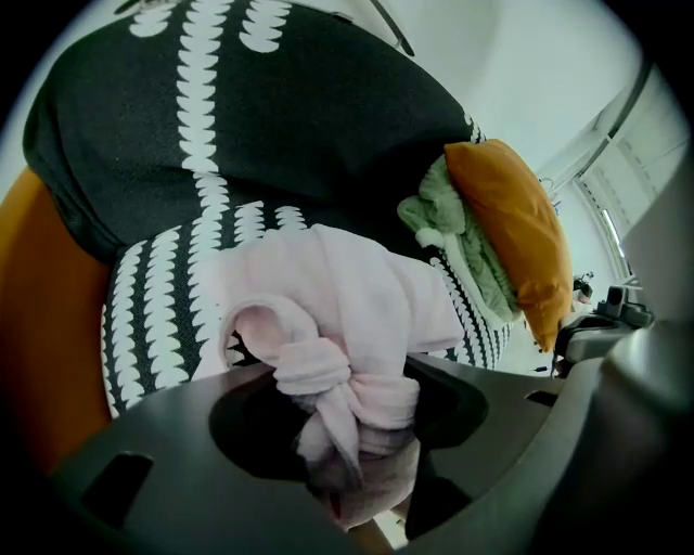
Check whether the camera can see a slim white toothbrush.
no
